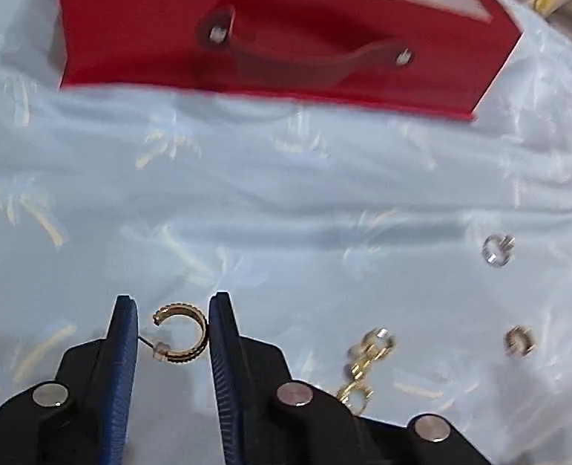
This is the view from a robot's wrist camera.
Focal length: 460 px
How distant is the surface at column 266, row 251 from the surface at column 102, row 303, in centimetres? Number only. 8.1
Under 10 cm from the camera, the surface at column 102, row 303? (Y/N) N
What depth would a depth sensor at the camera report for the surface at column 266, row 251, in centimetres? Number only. 22.0
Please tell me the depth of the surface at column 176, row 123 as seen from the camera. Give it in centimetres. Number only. 25.7
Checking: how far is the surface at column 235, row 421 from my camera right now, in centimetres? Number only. 7.8
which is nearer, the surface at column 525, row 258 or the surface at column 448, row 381 surface at column 448, row 381
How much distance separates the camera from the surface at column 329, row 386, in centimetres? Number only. 18.6
